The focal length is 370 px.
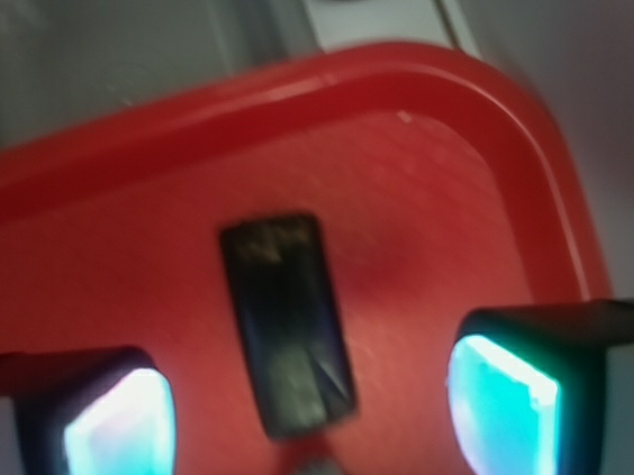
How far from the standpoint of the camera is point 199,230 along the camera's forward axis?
0.119 metres

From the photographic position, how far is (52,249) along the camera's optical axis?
115mm

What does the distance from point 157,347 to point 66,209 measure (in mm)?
54

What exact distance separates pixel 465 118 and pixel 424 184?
26mm

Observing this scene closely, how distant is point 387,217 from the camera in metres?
0.125

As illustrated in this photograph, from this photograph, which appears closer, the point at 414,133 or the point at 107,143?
the point at 107,143

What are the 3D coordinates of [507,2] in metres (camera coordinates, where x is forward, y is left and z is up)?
(0.116, -0.063, 0.078)

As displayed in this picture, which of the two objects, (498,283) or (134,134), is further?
(498,283)

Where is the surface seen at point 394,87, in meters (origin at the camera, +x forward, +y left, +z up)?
(0.120, -0.025, 0.049)

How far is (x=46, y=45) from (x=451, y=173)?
15.7 cm

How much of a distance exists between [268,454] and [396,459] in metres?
0.043

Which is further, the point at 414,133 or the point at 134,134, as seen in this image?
the point at 414,133

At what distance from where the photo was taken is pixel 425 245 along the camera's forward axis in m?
0.126

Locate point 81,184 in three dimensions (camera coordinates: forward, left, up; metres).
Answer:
(0.112, 0.074, 0.017)

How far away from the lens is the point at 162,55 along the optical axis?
13.3 cm

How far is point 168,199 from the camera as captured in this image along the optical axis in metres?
0.119

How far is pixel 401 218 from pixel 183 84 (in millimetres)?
92

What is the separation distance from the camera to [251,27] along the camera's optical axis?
134 millimetres

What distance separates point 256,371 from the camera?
7.5 cm

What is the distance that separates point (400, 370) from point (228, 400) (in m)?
0.057

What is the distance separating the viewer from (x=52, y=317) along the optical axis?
4.49 inches
